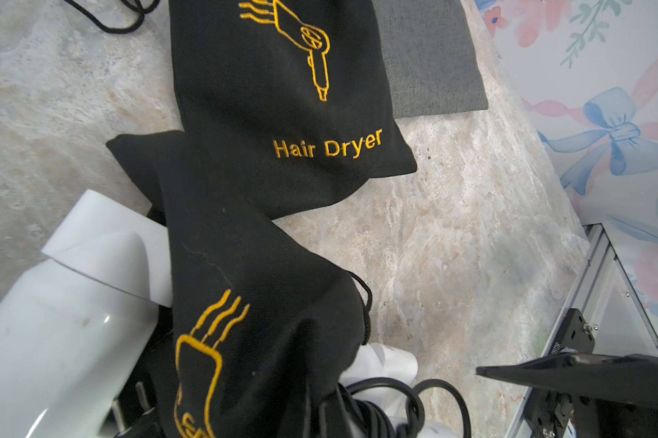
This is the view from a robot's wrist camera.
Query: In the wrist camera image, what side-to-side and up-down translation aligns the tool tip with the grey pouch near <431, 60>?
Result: right: 14.5 cm / up: 12.5 cm
